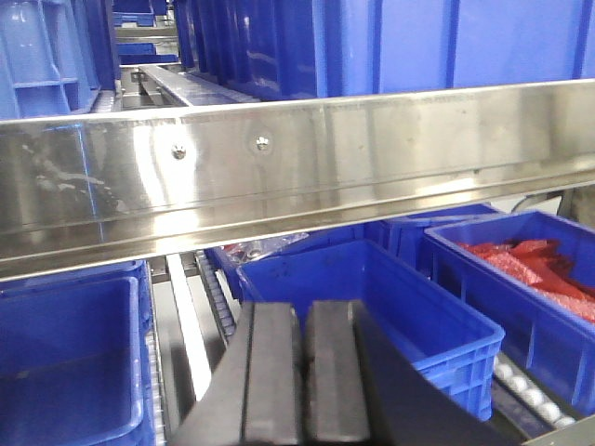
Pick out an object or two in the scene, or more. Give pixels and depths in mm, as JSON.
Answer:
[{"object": "rail", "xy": [297, 158], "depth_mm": 339}]

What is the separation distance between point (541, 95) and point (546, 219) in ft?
2.316

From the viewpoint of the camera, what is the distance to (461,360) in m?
0.702

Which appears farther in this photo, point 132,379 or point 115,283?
point 115,283

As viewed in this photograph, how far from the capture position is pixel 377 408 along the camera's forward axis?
77 millimetres

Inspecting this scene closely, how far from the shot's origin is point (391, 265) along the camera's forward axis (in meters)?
0.931

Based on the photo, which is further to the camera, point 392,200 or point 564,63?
point 564,63

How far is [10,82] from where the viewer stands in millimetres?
301

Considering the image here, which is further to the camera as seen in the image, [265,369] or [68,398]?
[68,398]

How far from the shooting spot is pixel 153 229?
1.041 ft

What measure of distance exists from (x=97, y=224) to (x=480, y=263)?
760 mm

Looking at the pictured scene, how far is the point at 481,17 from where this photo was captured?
0.375m

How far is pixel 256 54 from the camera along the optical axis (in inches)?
21.18

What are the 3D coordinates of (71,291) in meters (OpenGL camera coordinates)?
(-0.423, -0.155, -0.867)

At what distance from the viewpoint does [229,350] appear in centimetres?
10.0

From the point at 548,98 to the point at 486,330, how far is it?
1.531ft

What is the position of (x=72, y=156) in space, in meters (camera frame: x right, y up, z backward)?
(-0.136, 0.031, -0.280)

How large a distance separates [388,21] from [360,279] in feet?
2.313
